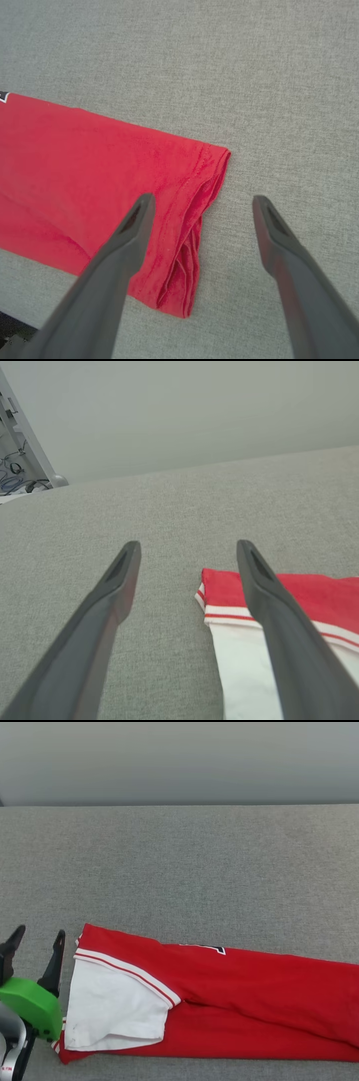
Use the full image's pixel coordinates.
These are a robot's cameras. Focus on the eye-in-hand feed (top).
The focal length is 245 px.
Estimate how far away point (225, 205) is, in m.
0.183
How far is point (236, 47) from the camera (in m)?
0.207
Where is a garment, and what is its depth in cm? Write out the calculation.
Pixel: (64, 159)
Edge pixels: (21, 256), (64, 106)
Size in pixels = √((64 − 21)² + (256 − 106)²) = 156 px
Real size ≈ 14.4 cm
Distance from the camera = focal length × real size / size in pixels = 245 × 14.4 / 156 = 22.6 cm
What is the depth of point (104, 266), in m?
0.072
